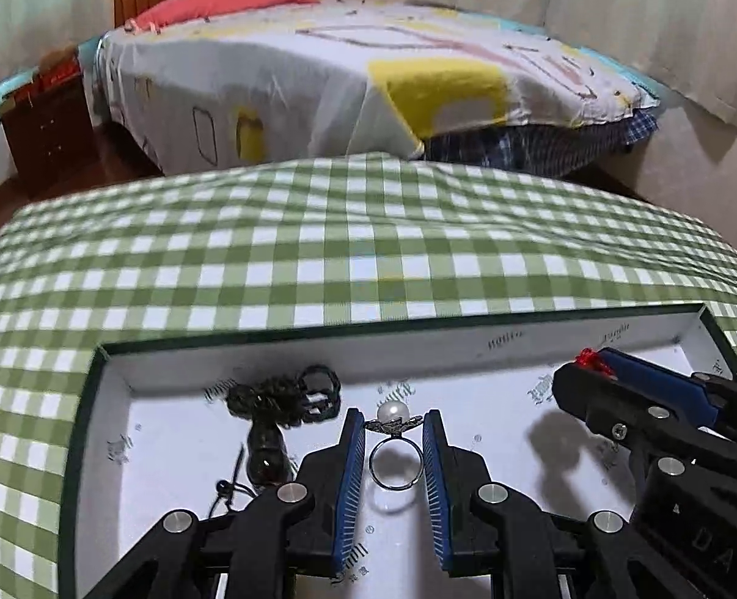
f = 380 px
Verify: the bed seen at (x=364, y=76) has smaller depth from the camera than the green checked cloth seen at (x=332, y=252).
nope

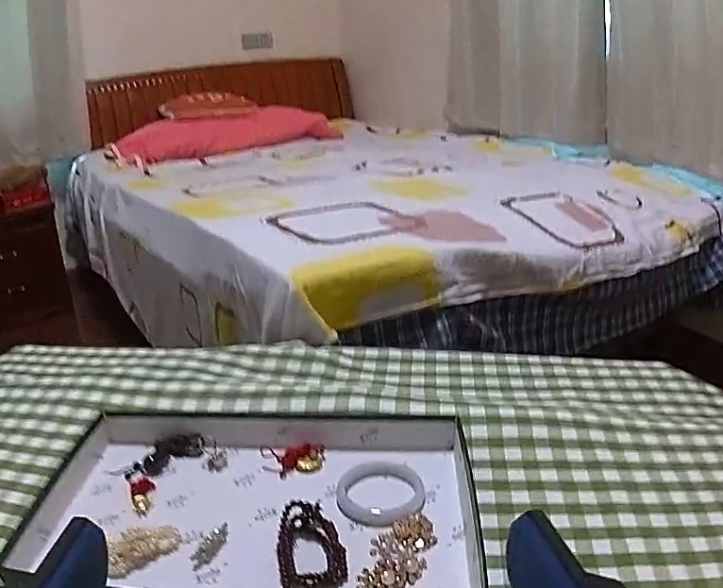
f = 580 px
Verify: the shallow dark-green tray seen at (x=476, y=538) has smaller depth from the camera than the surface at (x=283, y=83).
yep

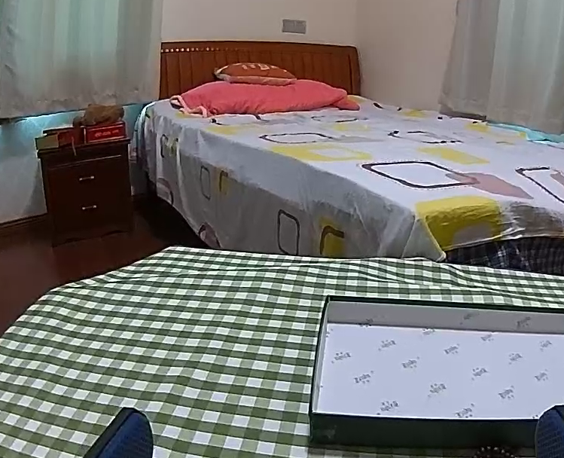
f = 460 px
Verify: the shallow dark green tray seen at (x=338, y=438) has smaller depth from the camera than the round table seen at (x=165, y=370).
yep

